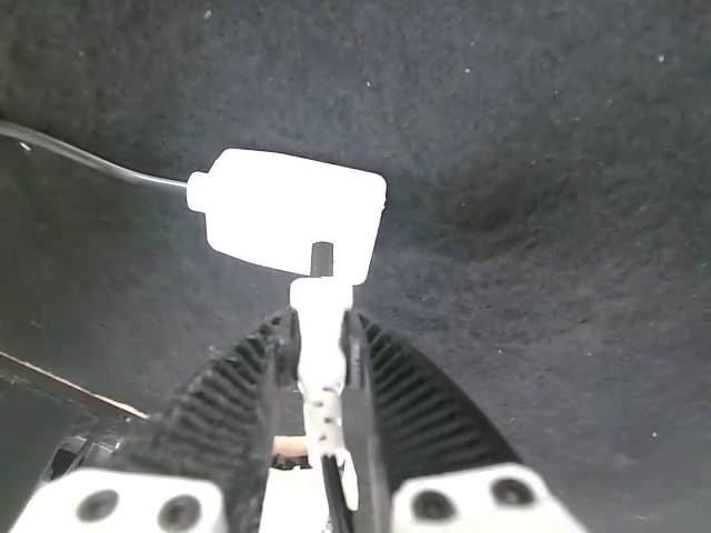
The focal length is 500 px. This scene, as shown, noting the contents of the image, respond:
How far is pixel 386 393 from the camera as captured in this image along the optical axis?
10.2 centimetres

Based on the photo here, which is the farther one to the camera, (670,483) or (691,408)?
(670,483)

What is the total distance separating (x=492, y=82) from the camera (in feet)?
0.410

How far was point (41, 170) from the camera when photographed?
0.524 ft

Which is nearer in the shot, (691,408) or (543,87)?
(543,87)

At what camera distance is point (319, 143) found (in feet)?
0.464

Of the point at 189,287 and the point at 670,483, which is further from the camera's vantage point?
the point at 670,483

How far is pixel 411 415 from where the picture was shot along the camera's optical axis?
94 millimetres

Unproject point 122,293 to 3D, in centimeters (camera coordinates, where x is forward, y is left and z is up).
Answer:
(19.5, 8.7, -1.4)

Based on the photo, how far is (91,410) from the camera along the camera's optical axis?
0.254m

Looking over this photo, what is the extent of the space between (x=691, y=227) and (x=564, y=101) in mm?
56

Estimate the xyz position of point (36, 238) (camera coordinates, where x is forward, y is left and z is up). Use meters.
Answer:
(0.181, 0.112, 0.007)

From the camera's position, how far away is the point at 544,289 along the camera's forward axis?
0.542 feet

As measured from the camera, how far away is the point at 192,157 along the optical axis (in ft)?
0.492

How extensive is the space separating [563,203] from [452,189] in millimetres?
31

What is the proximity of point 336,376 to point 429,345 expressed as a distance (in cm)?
7.5
